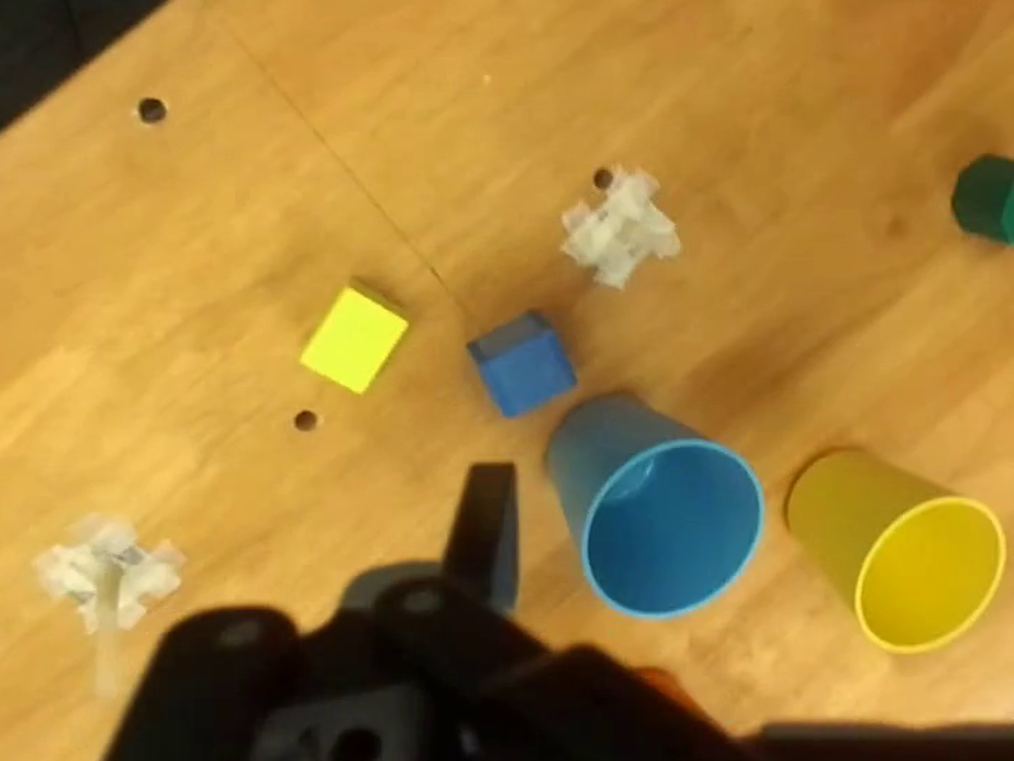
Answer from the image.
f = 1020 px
Query: The yellow cup at (897, 575): how wide in metres?
Result: ~0.098m
Query: Depth estimate for the yellow cup at (897, 575), please. Answer in metres.
Result: ~0.498m
